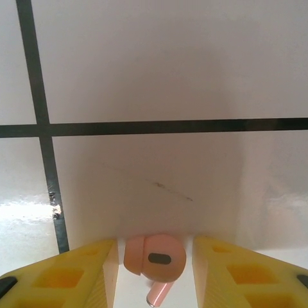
range to the coral earbud at (156,256): 8.5 cm.
the point at (95,106) range from camera: 7.5 cm.
the point at (273,33) camera distance: 7.1 cm.
viewer distance to the point at (274,73): 7.5 cm.
depth reading for the point at (85,77): 7.2 cm.
